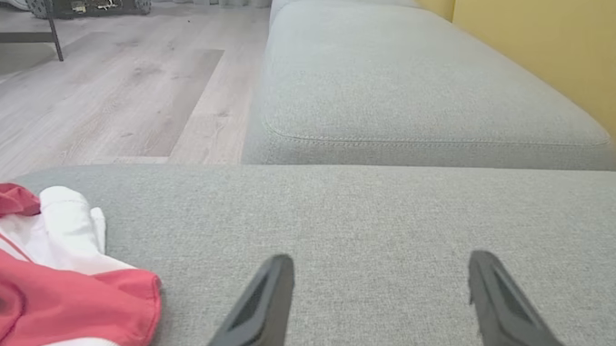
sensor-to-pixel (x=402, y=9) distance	1.42 m.
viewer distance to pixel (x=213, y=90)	1.84 m.
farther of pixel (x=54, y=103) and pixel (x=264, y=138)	Pixel (x=54, y=103).
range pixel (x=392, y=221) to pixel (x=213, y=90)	1.61 m.
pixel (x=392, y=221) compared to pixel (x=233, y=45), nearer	Pixel (x=392, y=221).
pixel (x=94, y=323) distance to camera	0.22 m.
